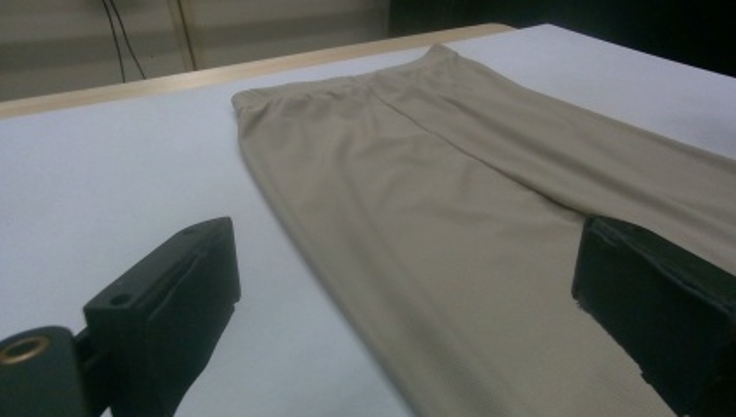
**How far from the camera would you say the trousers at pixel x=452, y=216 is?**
9.5 inches.

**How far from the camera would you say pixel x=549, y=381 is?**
6.4 inches.

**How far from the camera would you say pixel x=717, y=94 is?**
16.8 inches.

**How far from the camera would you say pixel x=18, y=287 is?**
7.2 inches.

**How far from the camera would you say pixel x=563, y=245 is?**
8.9 inches.

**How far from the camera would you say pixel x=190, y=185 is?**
9.8 inches.

